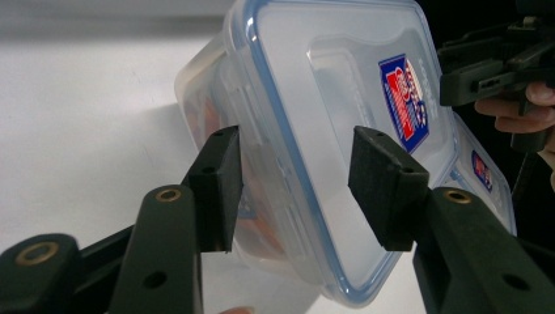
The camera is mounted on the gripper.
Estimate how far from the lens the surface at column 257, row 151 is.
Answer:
Depth: 106 mm.
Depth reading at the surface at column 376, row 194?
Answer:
The camera is 89 mm from the surface at column 376, row 194.
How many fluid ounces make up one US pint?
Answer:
16 US fluid ounces
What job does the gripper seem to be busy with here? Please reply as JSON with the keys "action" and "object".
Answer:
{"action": "gripping or handling", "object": "clear plastic container with a lid"}
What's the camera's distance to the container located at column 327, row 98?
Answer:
Depth: 125 mm.
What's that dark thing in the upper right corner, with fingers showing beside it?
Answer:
It looks like another black gripper, with a person's hand on it.
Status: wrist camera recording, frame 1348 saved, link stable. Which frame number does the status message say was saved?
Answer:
Frame 1348
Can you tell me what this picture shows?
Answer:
Black gripper jaws are around a tilted clear plastic container with a blue-edged lid, with a similar container behind it and a hand with another gripper at the upper right.
